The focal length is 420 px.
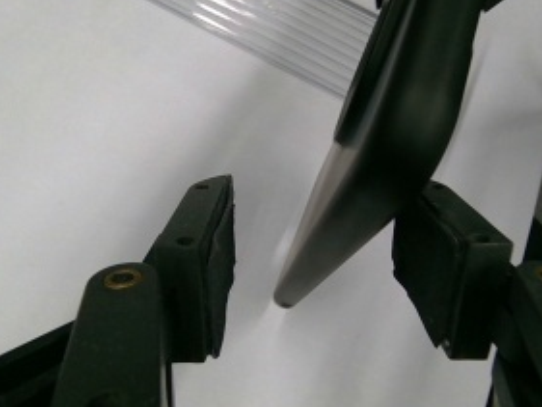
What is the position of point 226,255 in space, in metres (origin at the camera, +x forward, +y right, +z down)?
(0.101, -0.011, 0.012)

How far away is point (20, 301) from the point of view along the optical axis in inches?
8.49

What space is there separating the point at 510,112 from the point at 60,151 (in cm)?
31.6

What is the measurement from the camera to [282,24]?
0.317 m

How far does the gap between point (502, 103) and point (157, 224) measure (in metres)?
0.270

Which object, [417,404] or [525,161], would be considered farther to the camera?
[525,161]

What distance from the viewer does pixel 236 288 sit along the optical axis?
0.232 m

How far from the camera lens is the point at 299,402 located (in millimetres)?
213

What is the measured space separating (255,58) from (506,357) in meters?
0.267

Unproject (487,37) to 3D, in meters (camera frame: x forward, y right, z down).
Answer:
(0.343, 0.181, -0.139)

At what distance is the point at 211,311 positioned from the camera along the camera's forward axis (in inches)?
3.30

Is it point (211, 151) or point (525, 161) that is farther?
point (525, 161)

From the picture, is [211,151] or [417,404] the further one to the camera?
[211,151]

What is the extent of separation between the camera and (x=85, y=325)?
64mm

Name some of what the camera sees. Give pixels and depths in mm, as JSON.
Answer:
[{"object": "case", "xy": [392, 114], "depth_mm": 65}]

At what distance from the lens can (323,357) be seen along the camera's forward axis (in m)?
0.223

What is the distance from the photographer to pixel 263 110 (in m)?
0.283

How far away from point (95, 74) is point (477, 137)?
10.53 inches
